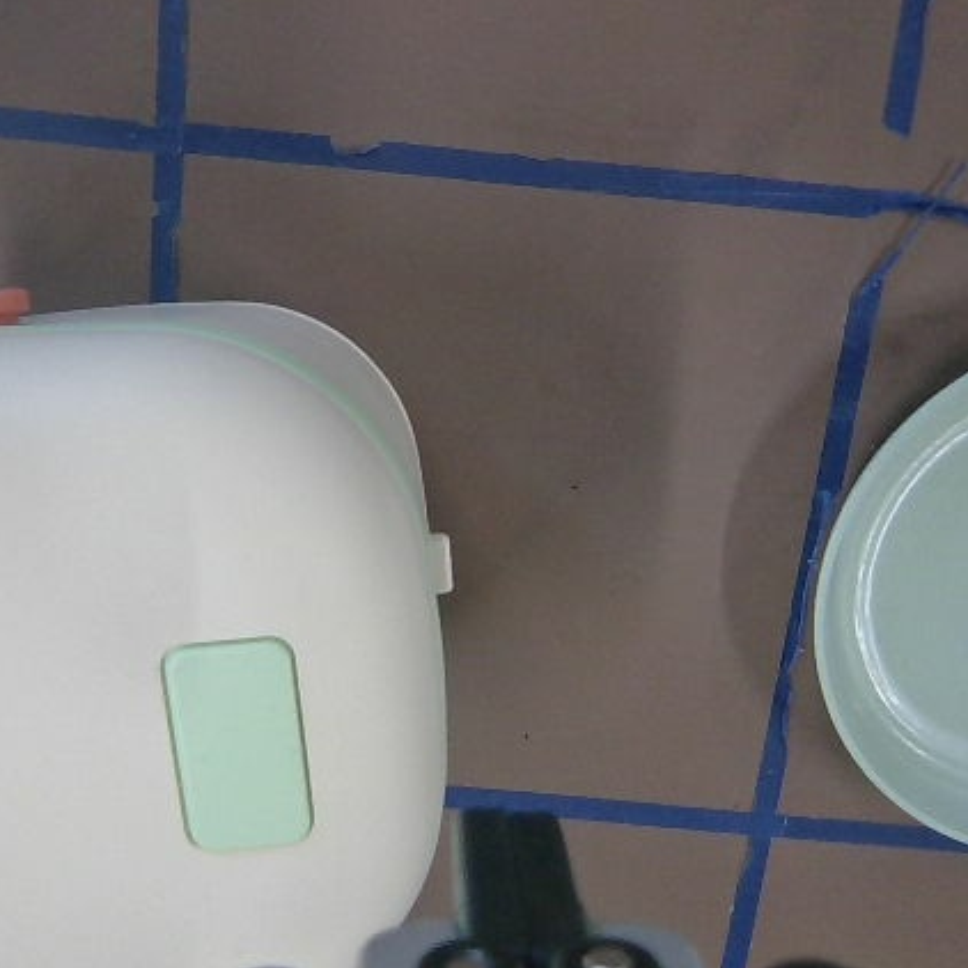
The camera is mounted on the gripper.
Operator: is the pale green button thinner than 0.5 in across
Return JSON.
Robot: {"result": false}
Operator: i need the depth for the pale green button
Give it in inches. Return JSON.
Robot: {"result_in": 8.2}
